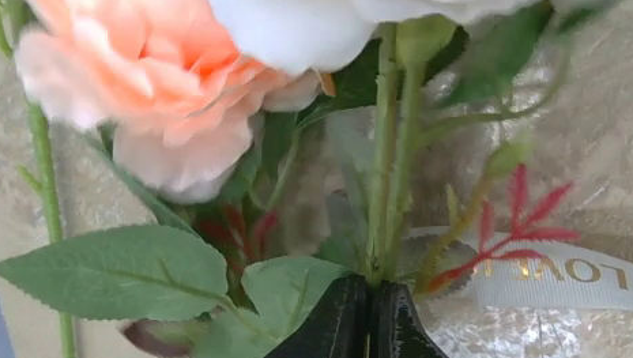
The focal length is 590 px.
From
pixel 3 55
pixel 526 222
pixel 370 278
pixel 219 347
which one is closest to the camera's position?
pixel 370 278

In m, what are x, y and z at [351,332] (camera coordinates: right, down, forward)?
(0.006, 0.027, 0.102)

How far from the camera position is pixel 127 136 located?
152 millimetres

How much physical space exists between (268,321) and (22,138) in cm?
15.0

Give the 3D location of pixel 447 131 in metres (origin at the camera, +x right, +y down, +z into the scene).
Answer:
(0.037, -0.014, 0.164)

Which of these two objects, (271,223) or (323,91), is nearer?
(323,91)

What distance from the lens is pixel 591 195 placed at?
0.487ft

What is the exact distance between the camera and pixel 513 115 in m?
0.15

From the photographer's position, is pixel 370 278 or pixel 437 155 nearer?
pixel 370 278

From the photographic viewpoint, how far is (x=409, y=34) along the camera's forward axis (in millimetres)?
115

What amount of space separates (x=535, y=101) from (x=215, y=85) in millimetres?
82

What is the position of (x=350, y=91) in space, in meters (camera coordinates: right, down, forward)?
(0.009, -0.023, 0.154)

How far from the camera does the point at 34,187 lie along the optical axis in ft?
0.87

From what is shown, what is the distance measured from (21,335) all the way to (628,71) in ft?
0.95

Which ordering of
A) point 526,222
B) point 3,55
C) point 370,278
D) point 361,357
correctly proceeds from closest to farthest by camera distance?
point 361,357 < point 370,278 < point 526,222 < point 3,55

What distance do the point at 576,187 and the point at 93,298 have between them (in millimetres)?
132

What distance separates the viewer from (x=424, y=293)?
0.565ft

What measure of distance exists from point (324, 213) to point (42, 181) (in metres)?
0.13

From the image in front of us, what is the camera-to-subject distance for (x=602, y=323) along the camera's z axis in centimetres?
15.5

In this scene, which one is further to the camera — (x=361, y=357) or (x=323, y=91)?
(x=323, y=91)

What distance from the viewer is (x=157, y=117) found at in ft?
0.49

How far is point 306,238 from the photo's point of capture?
0.641ft

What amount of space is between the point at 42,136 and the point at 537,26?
0.19 meters
